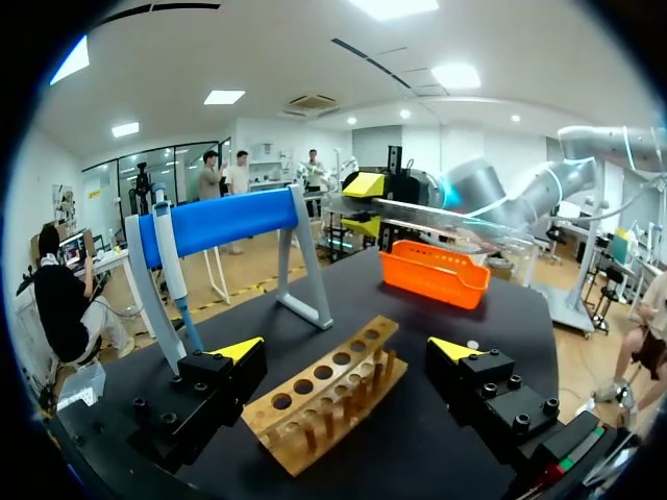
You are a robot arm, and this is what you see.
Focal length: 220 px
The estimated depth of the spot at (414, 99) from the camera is 3.01 metres.
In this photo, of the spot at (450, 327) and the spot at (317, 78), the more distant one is the spot at (317, 78).
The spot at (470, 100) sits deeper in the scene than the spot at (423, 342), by 2.06 metres.
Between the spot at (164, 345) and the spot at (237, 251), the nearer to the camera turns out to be the spot at (164, 345).
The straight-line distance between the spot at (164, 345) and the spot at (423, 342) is 0.43 metres.
